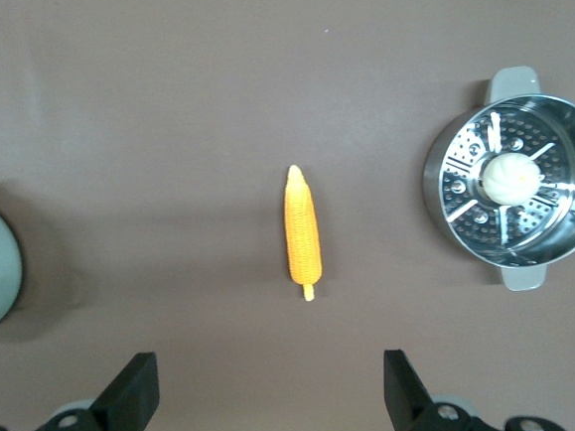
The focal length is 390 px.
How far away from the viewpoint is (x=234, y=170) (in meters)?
0.605

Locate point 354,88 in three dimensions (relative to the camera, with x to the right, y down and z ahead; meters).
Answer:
(0.100, -0.191, 0.577)

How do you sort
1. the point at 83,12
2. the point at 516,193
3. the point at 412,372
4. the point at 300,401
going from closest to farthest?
the point at 412,372 < the point at 516,193 < the point at 83,12 < the point at 300,401

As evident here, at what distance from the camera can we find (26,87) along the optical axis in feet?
1.975

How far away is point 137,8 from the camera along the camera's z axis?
57.6cm

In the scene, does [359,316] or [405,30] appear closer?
[405,30]

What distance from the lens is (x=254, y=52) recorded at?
577 mm

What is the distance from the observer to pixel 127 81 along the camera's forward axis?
0.593 m

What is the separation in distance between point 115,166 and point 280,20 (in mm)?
340

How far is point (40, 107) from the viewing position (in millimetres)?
606

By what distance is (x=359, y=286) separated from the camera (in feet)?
2.039

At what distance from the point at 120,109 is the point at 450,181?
523 millimetres

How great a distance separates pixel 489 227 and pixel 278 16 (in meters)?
0.456

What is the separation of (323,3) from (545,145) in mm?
396

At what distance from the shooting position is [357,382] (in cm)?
64.4

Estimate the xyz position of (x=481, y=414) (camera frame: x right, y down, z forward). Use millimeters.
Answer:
(331, 341, 641)

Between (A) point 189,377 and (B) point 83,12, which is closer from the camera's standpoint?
(B) point 83,12

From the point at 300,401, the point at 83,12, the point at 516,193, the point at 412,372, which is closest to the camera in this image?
the point at 412,372

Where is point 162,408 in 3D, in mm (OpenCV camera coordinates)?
(-218, 337, 669)

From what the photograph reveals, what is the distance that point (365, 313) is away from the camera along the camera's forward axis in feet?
2.057

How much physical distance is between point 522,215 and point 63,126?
2.407 feet

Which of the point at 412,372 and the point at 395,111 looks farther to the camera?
the point at 395,111

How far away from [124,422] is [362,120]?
534 millimetres
